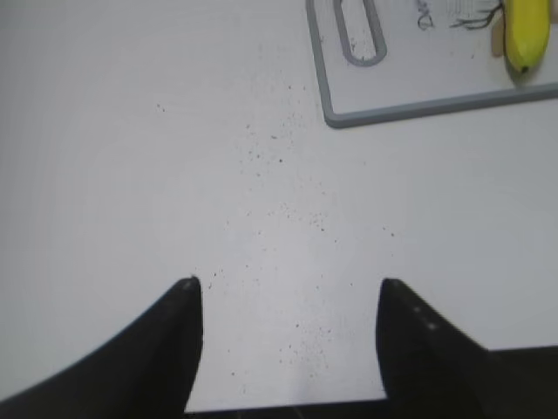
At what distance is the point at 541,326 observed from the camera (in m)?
0.298

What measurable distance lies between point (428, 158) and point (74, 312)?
1.024 ft

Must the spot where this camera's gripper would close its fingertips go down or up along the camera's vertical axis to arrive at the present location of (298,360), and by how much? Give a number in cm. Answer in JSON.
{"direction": "down", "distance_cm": 8.3}

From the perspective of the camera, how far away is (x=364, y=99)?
38.6 centimetres

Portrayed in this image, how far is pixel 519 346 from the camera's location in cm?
29.4

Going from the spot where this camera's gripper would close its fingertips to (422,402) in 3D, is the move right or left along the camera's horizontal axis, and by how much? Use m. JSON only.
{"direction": "right", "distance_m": 0.028}

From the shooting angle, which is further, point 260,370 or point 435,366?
point 260,370

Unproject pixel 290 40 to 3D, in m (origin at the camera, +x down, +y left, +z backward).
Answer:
(-0.158, -0.009, -0.434)

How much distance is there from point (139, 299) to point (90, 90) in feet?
0.742

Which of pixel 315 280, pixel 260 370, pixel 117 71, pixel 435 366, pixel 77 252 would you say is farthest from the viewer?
pixel 117 71

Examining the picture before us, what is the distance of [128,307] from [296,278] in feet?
0.435

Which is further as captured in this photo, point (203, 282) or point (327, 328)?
point (203, 282)

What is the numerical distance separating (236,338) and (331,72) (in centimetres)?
25.2

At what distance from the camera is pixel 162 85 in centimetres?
42.7

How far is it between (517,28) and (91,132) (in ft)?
1.289

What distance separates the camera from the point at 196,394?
0.992 feet

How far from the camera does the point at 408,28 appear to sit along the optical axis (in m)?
0.415

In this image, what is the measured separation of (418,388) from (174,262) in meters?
0.278

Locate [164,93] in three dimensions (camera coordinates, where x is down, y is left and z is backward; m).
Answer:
(-0.101, 0.115, -0.422)

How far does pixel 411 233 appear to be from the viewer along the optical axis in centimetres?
33.6

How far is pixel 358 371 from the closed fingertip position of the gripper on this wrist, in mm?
205

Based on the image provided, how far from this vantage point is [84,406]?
6.1 centimetres

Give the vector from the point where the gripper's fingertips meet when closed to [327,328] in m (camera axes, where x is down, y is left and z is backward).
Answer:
(0.063, -0.031, -0.192)

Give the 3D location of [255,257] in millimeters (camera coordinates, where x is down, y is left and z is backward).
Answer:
(49, 21, -341)

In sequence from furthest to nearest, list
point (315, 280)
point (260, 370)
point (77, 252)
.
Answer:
1. point (77, 252)
2. point (315, 280)
3. point (260, 370)

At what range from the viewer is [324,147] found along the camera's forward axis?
1.240 ft

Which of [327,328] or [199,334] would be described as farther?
[327,328]
